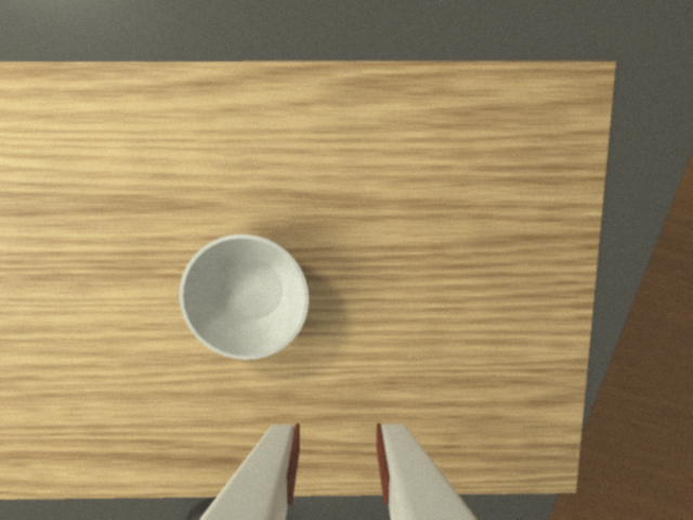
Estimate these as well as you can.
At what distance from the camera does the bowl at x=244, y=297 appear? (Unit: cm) 38.0 cm.
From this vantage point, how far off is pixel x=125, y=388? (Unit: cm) 39.7 cm.
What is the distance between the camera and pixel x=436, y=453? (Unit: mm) 411 mm.
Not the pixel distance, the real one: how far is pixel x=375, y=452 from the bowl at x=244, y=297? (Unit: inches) 7.3 in.
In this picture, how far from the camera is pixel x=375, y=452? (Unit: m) 0.410 m.
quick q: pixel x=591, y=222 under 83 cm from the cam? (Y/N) Y.
